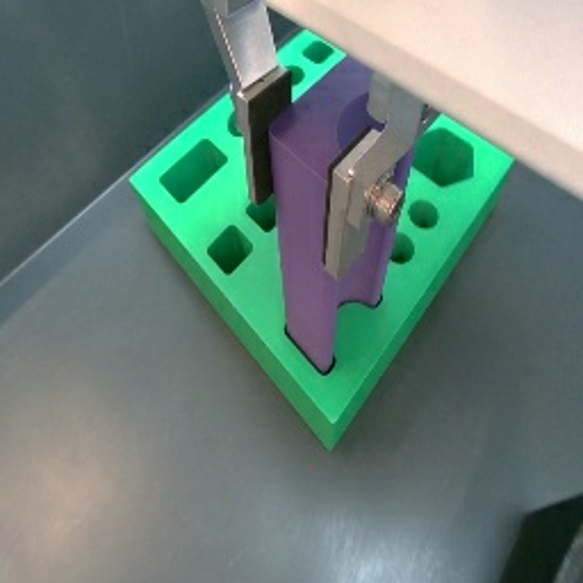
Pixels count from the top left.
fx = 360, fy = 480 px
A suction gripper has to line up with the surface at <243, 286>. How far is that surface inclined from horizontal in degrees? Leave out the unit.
2

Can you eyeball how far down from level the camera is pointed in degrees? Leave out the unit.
57

